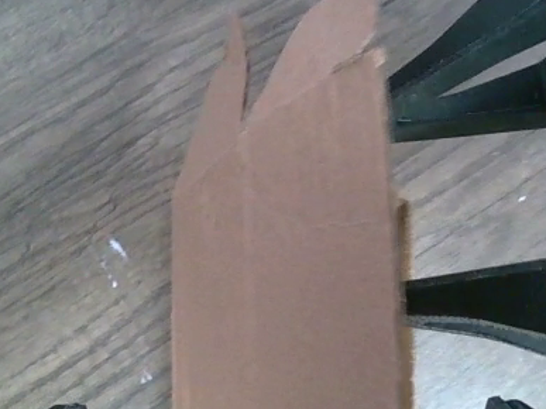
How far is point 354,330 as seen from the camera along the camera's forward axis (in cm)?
10.7

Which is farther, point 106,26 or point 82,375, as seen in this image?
point 106,26

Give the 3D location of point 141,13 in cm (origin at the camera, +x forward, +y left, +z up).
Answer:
(29.3, 6.8, 9.9)

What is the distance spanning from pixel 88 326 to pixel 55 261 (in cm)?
3.5

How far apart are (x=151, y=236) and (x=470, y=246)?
0.538ft

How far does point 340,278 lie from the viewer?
112 mm

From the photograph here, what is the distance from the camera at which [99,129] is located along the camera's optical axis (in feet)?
0.919

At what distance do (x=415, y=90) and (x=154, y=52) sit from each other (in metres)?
0.177

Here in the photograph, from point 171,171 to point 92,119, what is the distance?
47 millimetres

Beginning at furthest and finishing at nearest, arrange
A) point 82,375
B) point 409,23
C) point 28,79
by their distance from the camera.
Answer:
1. point 409,23
2. point 28,79
3. point 82,375

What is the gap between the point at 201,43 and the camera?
293mm

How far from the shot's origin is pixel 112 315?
0.264 metres

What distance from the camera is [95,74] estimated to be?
285mm

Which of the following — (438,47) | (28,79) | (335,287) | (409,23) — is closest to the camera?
(335,287)

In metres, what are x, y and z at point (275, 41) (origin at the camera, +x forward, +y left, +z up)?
(0.297, -0.002, 0.086)

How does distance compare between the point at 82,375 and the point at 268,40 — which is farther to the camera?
the point at 268,40

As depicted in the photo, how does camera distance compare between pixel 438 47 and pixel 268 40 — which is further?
pixel 268 40

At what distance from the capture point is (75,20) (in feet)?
0.948

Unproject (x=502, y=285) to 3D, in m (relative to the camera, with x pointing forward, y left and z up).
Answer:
(0.117, -0.049, -0.017)

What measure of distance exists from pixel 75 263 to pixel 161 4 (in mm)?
140

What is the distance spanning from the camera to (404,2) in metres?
0.308

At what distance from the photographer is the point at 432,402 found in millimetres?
270

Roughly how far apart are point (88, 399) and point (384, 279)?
0.204m
